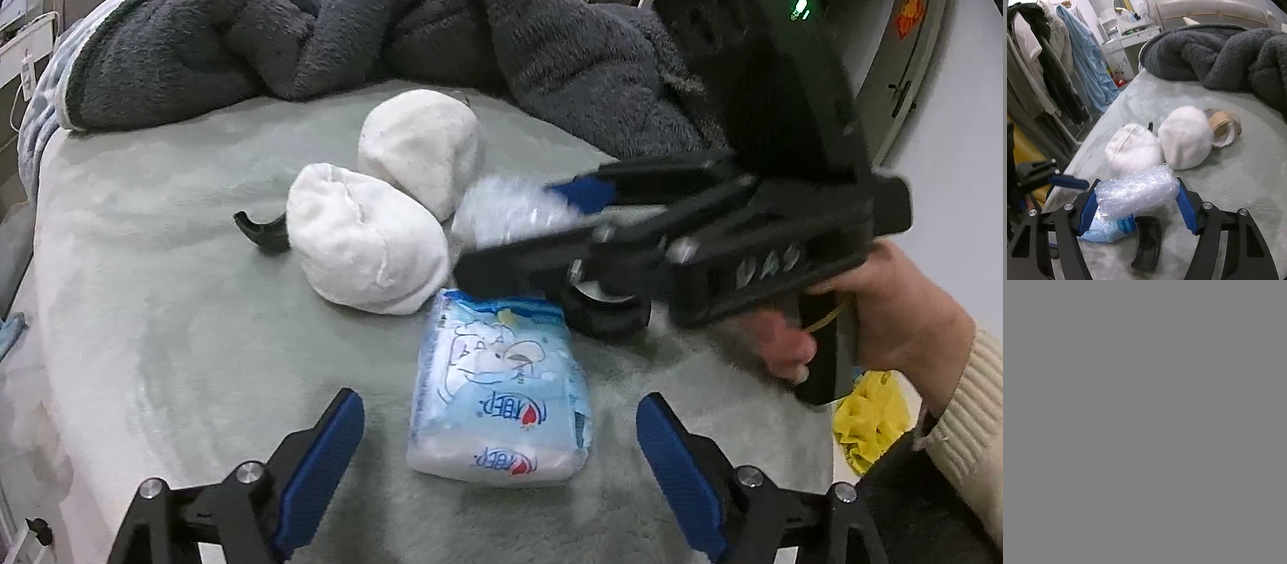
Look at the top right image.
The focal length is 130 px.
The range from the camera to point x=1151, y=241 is 95 millimeters.
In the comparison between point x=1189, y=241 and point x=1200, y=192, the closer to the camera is point x=1189, y=241.
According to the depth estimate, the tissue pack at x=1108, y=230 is 102 millimeters from the camera.
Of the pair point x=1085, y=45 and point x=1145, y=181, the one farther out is point x=1085, y=45.
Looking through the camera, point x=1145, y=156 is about 145 millimeters away.
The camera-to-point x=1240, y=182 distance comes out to 114 millimeters.
